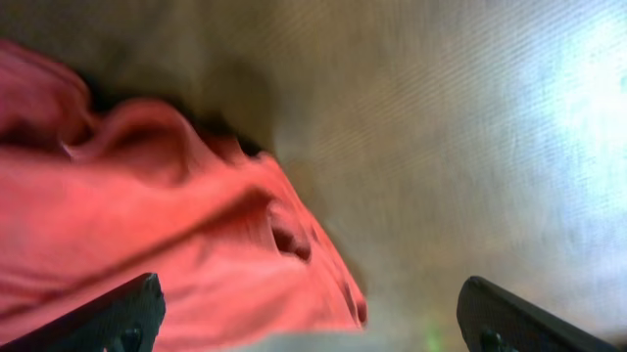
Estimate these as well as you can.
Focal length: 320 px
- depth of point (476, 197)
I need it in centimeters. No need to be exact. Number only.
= 16
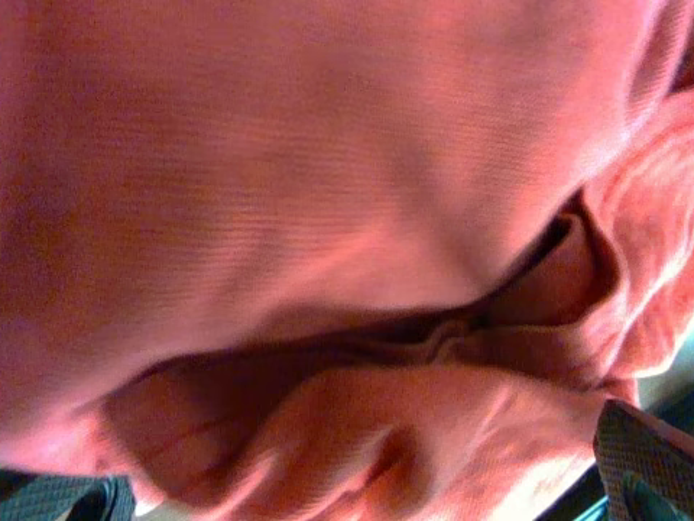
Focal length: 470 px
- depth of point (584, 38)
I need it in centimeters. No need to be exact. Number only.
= 9
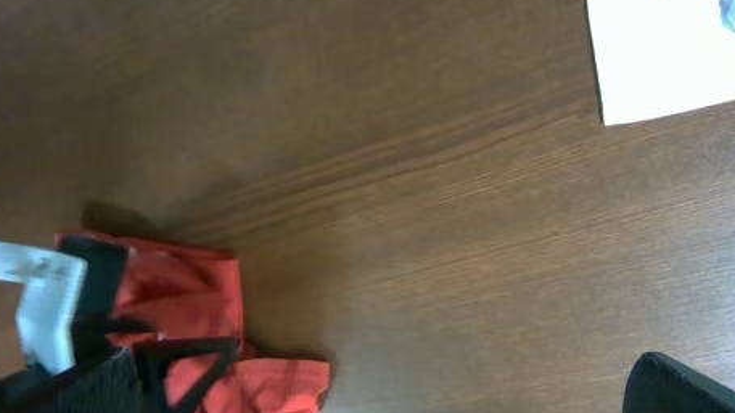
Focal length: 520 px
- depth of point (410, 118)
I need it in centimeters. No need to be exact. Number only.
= 38
